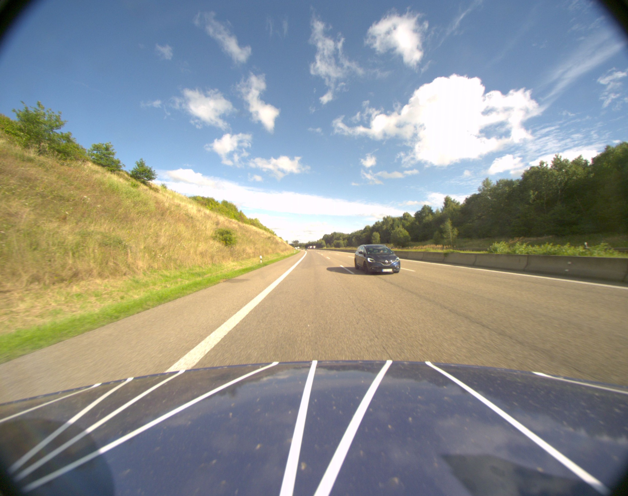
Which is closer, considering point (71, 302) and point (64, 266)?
point (71, 302)

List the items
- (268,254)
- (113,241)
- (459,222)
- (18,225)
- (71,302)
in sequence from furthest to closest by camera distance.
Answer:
1. (459,222)
2. (268,254)
3. (113,241)
4. (18,225)
5. (71,302)

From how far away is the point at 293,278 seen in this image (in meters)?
12.2

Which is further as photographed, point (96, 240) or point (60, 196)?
point (60, 196)

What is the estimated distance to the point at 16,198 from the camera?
378 inches

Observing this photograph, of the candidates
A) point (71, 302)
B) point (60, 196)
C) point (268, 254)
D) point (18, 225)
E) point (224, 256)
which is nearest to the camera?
point (71, 302)

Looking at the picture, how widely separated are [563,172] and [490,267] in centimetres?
5274

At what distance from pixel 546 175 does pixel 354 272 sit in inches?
2256

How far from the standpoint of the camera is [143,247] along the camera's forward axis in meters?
13.6

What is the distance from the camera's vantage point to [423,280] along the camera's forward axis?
405 inches

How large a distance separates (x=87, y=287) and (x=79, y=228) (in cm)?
529

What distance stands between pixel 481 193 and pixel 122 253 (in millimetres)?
82768

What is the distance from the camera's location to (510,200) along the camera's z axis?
57.0m

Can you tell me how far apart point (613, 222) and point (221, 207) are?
80.3 meters

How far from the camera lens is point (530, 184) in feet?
160

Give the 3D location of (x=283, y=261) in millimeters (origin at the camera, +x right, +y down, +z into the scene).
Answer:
(-3903, 1383, 27391)

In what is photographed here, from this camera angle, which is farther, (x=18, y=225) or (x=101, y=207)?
(x=101, y=207)

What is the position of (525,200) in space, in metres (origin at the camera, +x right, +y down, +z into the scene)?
(47.24, -11.27, 49.55)

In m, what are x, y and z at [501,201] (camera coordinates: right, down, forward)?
(48.35, -12.81, 57.31)

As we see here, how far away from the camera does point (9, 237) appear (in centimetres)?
810

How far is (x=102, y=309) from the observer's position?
283 inches

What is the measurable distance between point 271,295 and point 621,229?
165ft

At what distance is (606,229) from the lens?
33975mm
